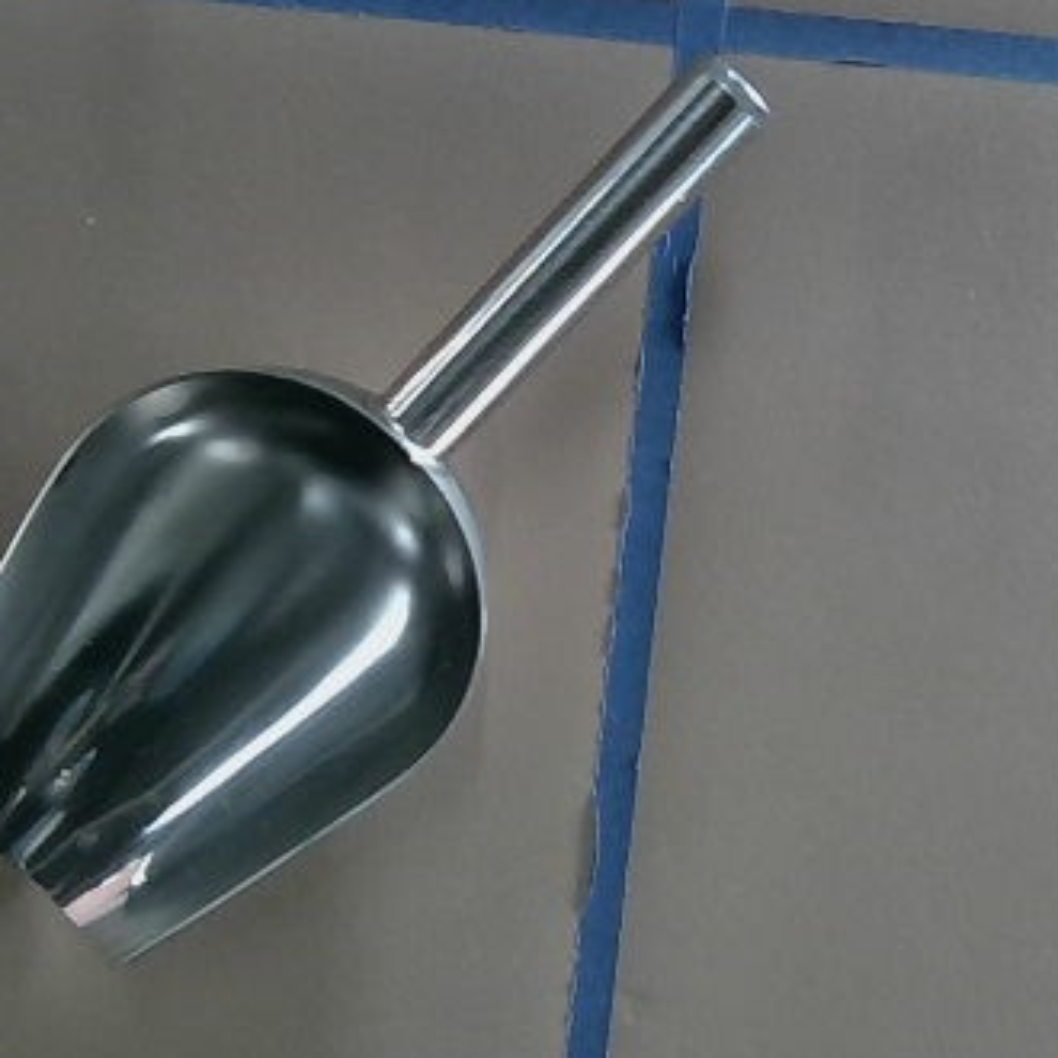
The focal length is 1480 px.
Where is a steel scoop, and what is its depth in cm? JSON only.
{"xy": [203, 652], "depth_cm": 31.5}
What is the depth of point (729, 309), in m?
0.34
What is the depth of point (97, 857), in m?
0.33
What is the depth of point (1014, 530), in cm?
34.0
